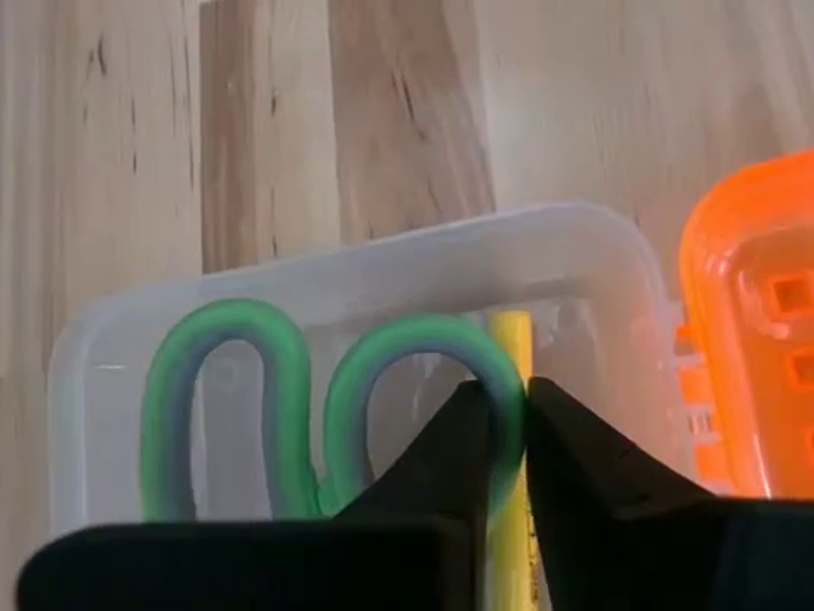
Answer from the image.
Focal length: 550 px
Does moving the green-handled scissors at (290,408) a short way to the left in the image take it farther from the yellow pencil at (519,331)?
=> yes
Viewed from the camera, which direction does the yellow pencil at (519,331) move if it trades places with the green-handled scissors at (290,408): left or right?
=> left
